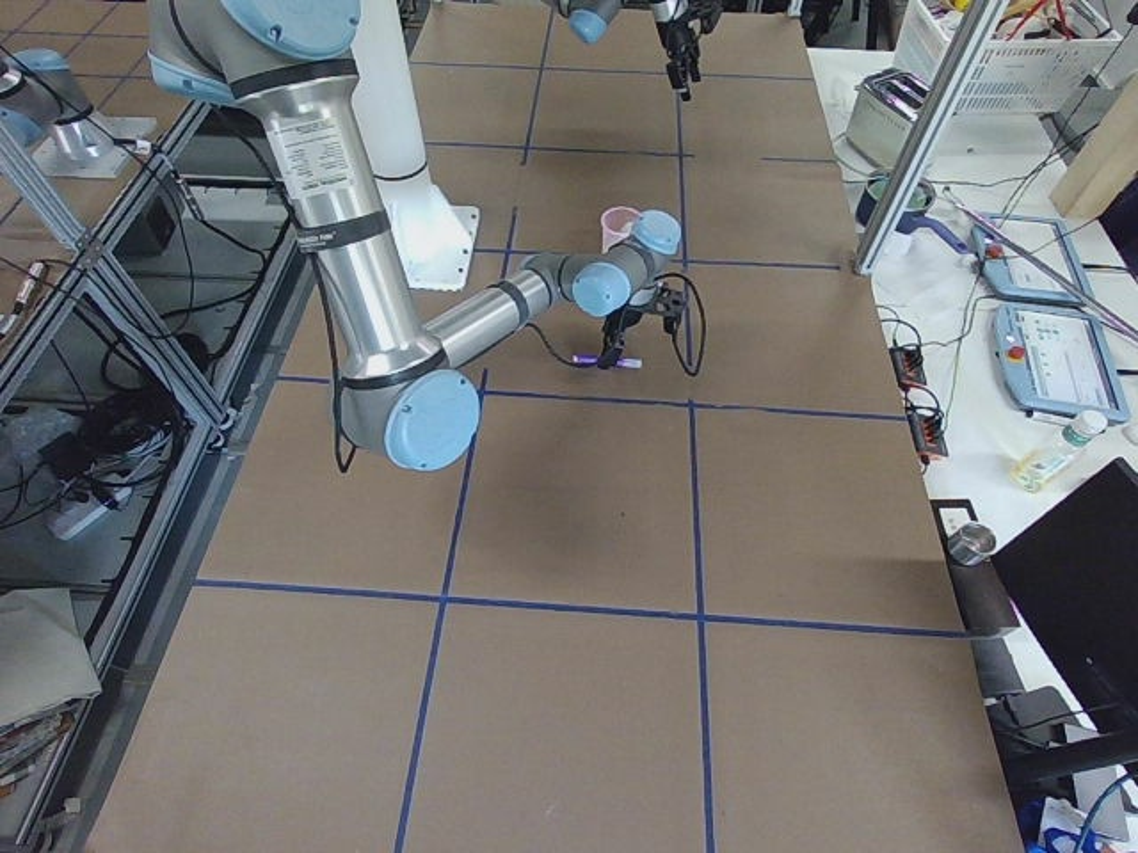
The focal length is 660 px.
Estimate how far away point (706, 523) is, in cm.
109.8
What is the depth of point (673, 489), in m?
1.134
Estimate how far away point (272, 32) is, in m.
0.540
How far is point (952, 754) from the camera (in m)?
0.898
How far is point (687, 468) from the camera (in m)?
1.160
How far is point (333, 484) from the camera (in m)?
1.144
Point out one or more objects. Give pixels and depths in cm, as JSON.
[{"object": "silver toaster", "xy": [888, 103], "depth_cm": 173.6}, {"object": "wooden board", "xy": [1108, 157], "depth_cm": 158.8}, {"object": "dark blue pot with lid", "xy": [914, 217], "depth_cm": 163.1}, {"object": "white plastic crate", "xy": [1037, 54], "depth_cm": 184.6}, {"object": "clear plastic bottle", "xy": [1030, 473], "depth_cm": 122.3}, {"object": "aluminium frame post", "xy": [932, 132], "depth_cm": 115.4}]
